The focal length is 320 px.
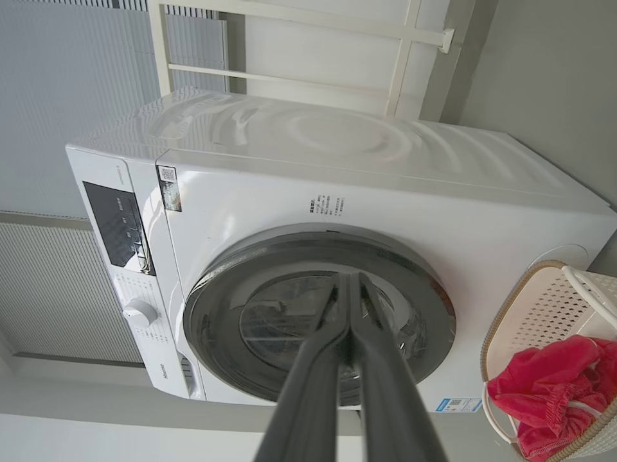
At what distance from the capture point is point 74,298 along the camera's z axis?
5.426 ft

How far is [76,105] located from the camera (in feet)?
4.112

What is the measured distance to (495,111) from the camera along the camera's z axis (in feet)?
3.055

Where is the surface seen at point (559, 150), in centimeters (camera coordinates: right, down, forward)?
(54.1, -17.7, 64.1)

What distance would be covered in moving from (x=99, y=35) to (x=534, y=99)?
1.360m

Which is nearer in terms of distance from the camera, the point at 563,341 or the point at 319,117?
the point at 563,341

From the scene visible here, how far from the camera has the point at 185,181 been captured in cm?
45.5

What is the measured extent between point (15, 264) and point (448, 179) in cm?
196.1

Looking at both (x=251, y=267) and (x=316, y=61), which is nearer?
(x=251, y=267)

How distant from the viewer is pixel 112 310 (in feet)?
5.480

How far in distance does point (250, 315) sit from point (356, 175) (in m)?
0.296

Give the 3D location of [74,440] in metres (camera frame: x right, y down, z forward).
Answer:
(-1.119, 0.998, 1.481)

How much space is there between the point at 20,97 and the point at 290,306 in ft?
4.588

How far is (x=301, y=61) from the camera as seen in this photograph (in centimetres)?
115.6

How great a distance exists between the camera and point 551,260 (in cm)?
43.3

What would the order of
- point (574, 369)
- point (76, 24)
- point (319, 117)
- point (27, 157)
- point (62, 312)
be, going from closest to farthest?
1. point (574, 369)
2. point (319, 117)
3. point (76, 24)
4. point (27, 157)
5. point (62, 312)

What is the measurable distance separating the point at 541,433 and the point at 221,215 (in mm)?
529

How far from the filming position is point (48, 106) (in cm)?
125.9

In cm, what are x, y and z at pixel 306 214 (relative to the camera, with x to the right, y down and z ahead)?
(-0.4, -2.3, 45.7)

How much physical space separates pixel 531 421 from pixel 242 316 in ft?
1.539

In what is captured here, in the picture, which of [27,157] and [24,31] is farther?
[27,157]

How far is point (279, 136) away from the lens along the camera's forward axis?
57.5 centimetres

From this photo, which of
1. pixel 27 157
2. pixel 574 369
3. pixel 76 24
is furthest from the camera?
pixel 27 157
